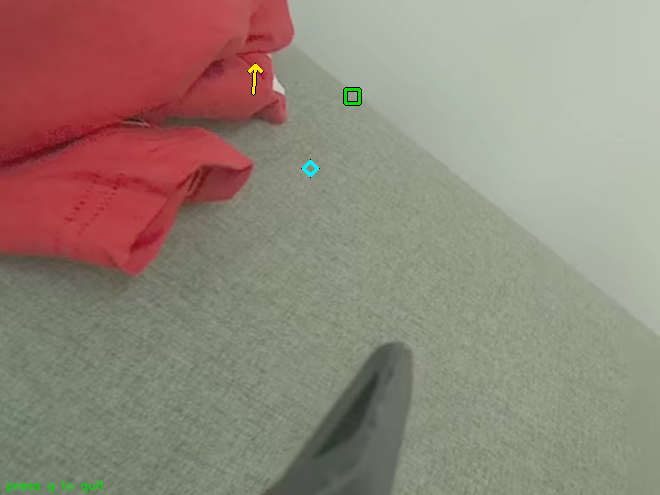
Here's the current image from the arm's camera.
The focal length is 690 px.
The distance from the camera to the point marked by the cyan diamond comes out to 13.6 in.
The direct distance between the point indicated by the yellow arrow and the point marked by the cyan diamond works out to 2.0 in.
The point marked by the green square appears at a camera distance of 17.9 in.
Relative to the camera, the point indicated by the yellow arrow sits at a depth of 12.8 in.
